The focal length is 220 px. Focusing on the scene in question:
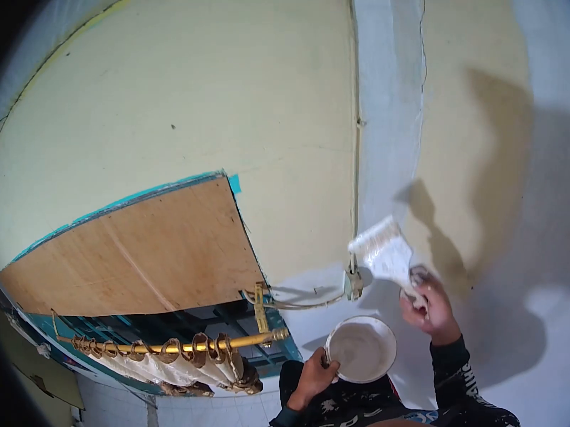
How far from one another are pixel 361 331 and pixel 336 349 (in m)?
0.097

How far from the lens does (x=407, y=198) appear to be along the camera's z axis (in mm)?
498

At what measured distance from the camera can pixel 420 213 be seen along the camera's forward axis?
18.41 inches

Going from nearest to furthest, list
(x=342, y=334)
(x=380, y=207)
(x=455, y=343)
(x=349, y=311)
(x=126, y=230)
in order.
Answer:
1. (x=455, y=343)
2. (x=126, y=230)
3. (x=380, y=207)
4. (x=342, y=334)
5. (x=349, y=311)

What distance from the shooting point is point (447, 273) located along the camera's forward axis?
15.52 inches

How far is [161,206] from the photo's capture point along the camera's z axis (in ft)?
1.265

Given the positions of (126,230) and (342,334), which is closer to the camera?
(126,230)

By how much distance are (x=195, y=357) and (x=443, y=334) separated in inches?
22.53

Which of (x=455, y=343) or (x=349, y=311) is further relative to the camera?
(x=349, y=311)

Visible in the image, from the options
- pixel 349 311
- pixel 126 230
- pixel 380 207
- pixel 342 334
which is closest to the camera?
pixel 126 230

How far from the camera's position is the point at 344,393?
42.0 centimetres

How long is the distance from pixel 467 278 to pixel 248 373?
0.893 m

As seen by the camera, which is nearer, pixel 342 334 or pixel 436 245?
pixel 436 245

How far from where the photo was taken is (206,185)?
0.382 meters

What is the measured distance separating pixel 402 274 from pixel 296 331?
0.668m

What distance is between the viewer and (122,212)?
36.8 cm

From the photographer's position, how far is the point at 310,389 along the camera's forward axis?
1.135ft

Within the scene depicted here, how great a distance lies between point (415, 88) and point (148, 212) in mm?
603

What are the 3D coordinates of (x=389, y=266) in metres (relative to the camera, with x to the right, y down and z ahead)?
(0.160, 0.084, 0.304)

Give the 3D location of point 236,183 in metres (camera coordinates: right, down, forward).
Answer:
(-0.089, -0.054, 0.393)

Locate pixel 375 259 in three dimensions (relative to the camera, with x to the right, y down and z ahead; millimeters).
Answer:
(139, 73, 313)

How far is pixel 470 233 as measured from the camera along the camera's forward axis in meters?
0.315

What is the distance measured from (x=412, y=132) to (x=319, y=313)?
0.652 m
